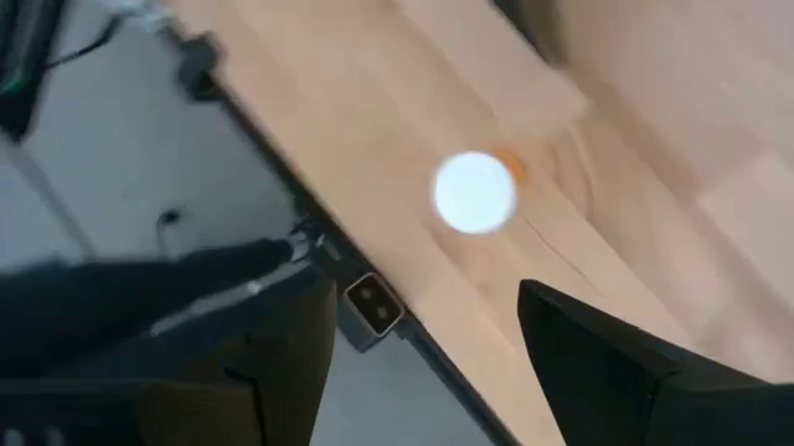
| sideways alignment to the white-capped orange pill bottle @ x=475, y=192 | Right 33 millimeters. |
